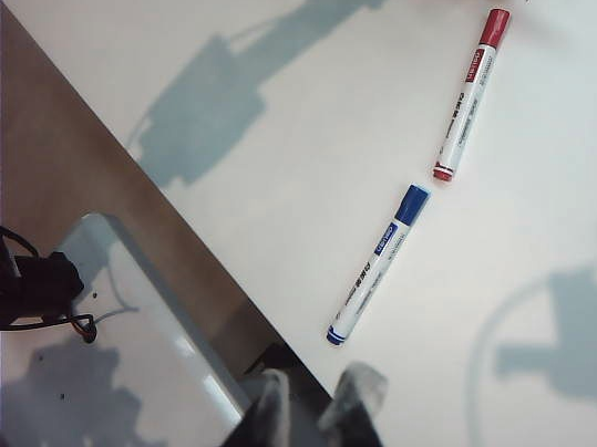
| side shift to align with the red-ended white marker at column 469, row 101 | right: 8.9 centimeters |
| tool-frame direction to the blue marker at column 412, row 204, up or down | down |
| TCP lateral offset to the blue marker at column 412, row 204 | right: 4.5 centimeters |
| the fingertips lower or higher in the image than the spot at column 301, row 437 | higher |
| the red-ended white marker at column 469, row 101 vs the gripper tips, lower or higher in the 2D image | higher |
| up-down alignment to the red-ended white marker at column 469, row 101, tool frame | down: 7.5 centimeters |
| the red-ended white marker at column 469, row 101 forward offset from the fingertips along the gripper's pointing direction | 31.7 centimeters |
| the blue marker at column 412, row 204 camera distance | 40.4 centimeters |
